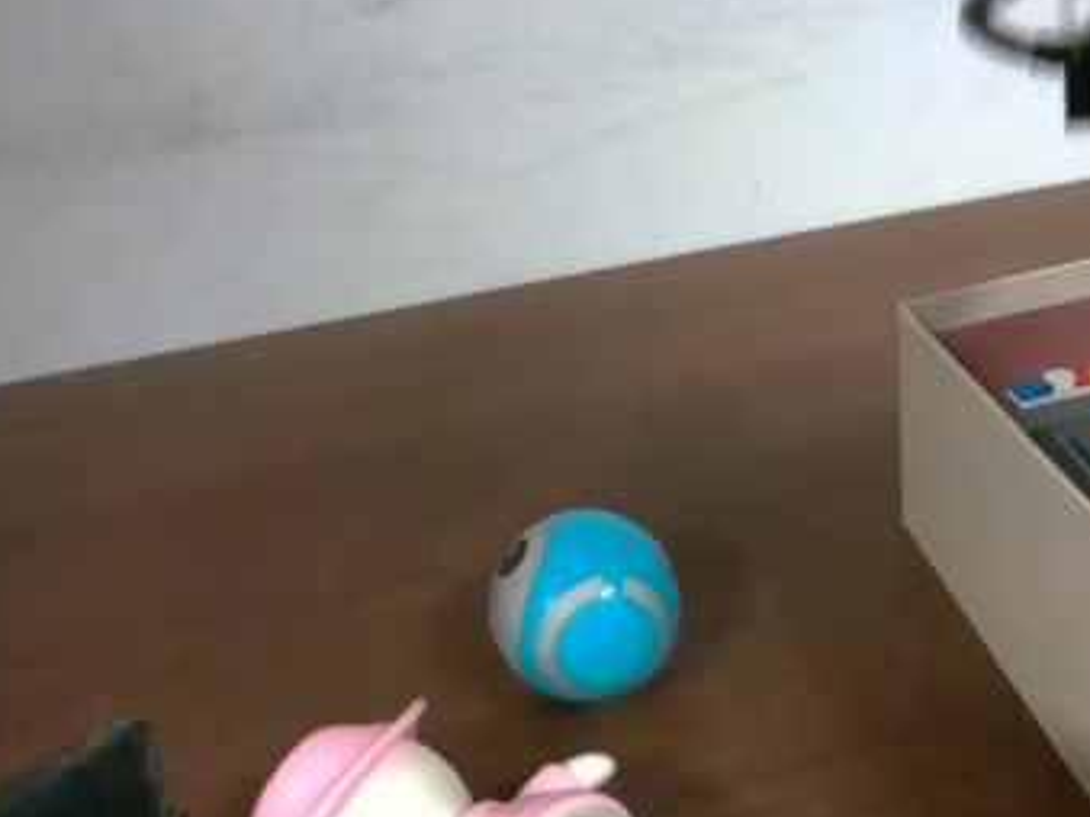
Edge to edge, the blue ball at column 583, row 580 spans 57 mm.
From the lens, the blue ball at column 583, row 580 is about 304 mm away.
